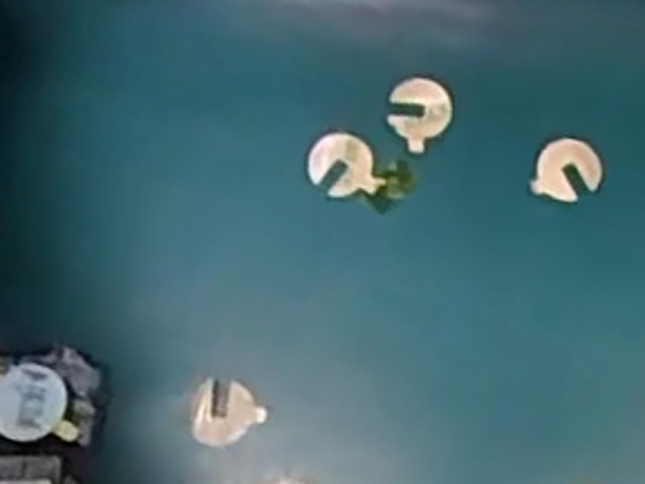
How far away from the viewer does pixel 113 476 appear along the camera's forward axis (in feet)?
1.205

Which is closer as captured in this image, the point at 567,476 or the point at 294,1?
the point at 567,476

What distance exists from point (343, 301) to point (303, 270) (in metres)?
0.014

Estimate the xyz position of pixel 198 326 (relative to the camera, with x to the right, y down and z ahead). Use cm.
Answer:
(-3.2, 2.2, 37.5)

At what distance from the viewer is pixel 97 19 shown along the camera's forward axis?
0.396 meters

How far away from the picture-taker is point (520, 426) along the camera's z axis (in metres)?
0.356

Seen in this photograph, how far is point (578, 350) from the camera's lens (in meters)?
0.358

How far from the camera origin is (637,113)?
1.216 ft

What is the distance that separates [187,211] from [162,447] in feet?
0.210

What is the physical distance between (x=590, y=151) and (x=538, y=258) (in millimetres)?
34

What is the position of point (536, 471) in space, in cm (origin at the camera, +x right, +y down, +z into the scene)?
(5.6, 6.1, 35.3)

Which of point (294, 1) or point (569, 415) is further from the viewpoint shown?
point (294, 1)

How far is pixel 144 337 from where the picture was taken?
37.6 cm

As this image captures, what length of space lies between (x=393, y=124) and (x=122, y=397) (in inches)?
4.06

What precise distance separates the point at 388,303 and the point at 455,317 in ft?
0.062

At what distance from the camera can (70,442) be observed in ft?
1.213

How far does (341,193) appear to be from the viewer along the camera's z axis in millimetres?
377

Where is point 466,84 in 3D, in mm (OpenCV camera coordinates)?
(41, -45, 379)

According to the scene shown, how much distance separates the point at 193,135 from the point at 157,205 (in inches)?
0.86

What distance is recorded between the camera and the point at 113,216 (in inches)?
15.12
